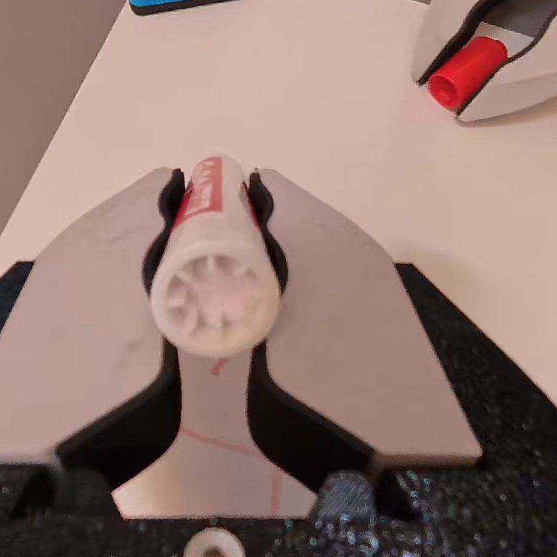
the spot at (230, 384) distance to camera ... 17.6 centimeters
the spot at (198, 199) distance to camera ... 8.8 centimeters
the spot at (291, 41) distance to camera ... 19.9 centimeters
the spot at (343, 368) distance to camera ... 7.7 centimeters
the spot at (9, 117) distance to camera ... 18.2 centimeters
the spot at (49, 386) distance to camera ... 7.0 centimeters
